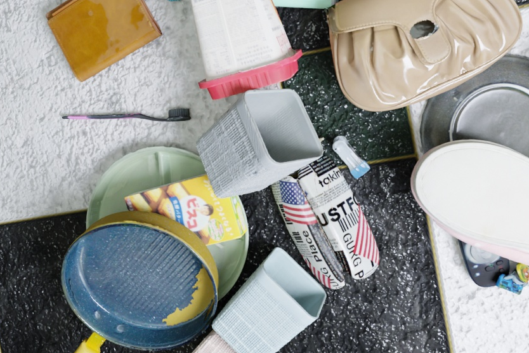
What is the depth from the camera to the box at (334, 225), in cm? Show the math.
Opposite edges: (302, 168), (361, 280)
Physical size across the line of sight ≈ 15.8 cm
Size in the image = √((361 - 302)² + (280 - 168)²) = 127 px
Focal length ≈ 580 px
Distance from the camera = focal length × physical size / size in the image = 580 × 15.8 / 127 = 72.2 cm
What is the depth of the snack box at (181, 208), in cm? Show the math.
Opposite edges: (134, 193), (238, 238)
Physical size across the line of sight ≈ 14.4 cm
Size in the image = √((238 - 134)² + (238 - 193)²) = 113 px
Distance from the camera = focal length × physical size / size in the image = 580 × 14.4 / 113 = 73.9 cm
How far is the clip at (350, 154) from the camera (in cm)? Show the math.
Opposite edges: (334, 137), (364, 174)
Physical size across the line of sight ≈ 5.9 cm
Size in the image = √((364 - 334)² + (174 - 137)²) = 48 px
Distance from the camera = focal length × physical size / size in the image = 580 × 5.9 / 48 = 71.3 cm
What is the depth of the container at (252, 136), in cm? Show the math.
Opposite edges: (203, 164), (308, 115)
Physical size across the line of sight ≈ 13.5 cm
Size in the image = √((308 - 203)² + (164 - 115)²) = 116 px
Distance from the camera = focal length × physical size / size in the image = 580 × 13.5 / 116 = 67.5 cm
